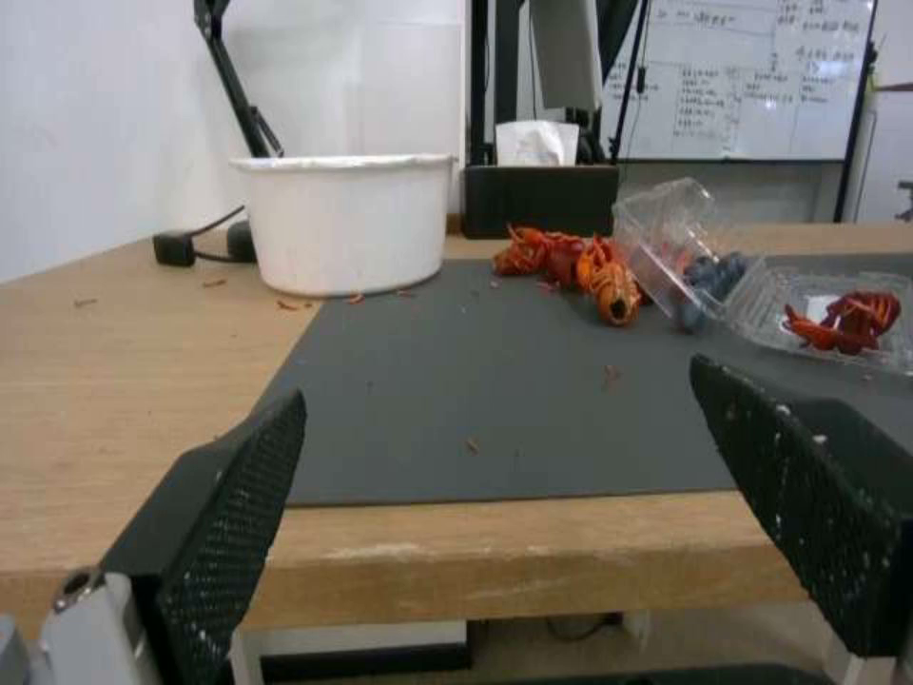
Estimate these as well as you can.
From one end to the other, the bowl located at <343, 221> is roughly 181 millimetres.
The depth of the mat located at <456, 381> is 273 millimetres.
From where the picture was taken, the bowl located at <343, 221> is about 391 millimetres away.
